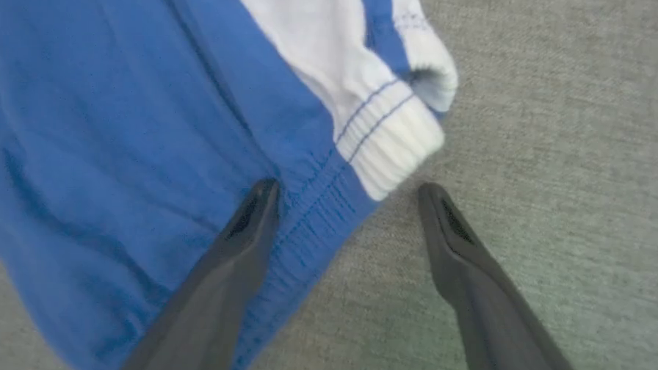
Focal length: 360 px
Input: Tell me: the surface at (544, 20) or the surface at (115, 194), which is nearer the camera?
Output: the surface at (544, 20)
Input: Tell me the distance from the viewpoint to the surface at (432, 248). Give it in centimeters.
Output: 8.8 cm
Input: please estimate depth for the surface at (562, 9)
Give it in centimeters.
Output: 9.1 cm
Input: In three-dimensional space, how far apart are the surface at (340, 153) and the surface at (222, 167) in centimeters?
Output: 3.8 cm
